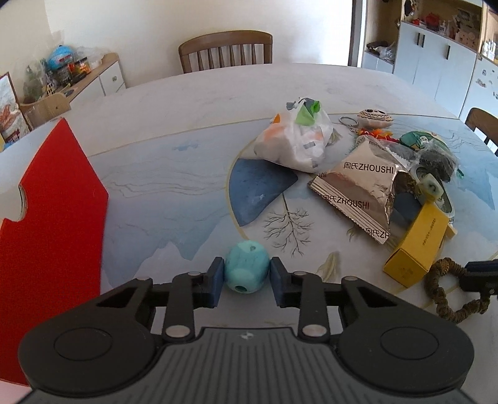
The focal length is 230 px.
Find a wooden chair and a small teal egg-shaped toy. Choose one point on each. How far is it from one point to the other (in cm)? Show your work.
Wooden chair: at (228, 40), depth: about 89.4 cm
Small teal egg-shaped toy: at (246, 270), depth: about 13.6 cm
Gap across the image: about 82.8 cm
Depth gap = 89.4 - 13.6 = 75.8 cm
Distance = sqrt(gap across the image^2 + depth gap^2) = sqrt(82.8^2 + 75.8^2) = 112.3 cm
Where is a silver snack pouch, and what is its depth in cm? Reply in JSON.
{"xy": [361, 190], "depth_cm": 18.3}
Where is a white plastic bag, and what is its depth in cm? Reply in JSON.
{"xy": [292, 143], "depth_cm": 21.3}
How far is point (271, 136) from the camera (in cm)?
21.5
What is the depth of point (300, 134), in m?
0.22
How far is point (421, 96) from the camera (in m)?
0.41
